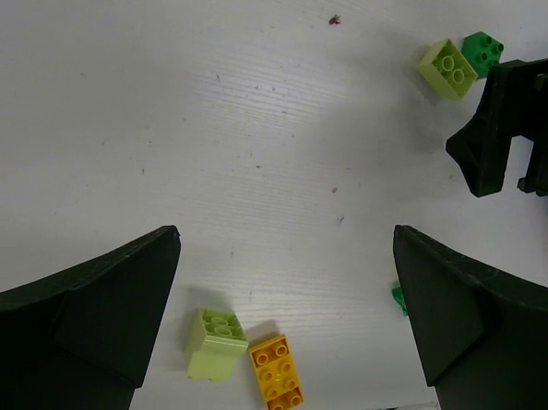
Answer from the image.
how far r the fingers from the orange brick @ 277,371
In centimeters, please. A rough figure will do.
It measures 19 centimeters.

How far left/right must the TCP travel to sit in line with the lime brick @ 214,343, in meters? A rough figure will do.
Just about 0.05 meters left.

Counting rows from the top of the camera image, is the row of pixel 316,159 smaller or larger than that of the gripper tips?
The row number is smaller for pixel 316,159.

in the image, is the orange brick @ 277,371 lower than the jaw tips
Yes.

